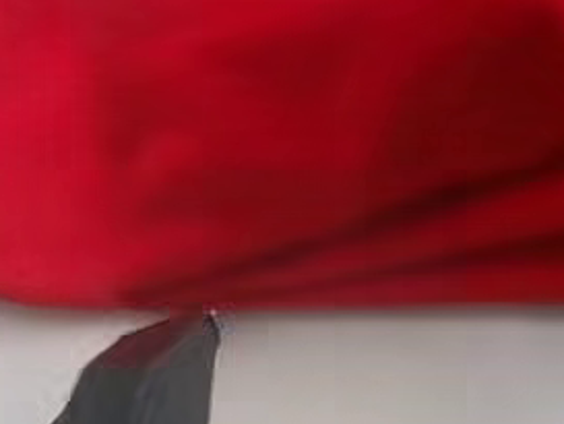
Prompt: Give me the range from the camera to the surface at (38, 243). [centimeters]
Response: 15.6 cm

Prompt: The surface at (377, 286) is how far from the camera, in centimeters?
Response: 12.8 cm

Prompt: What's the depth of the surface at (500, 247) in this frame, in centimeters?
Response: 12.3 cm

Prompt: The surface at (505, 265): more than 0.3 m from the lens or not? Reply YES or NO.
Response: NO

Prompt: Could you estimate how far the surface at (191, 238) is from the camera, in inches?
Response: 5.3 in

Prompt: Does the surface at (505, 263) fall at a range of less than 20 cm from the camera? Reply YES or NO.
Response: YES

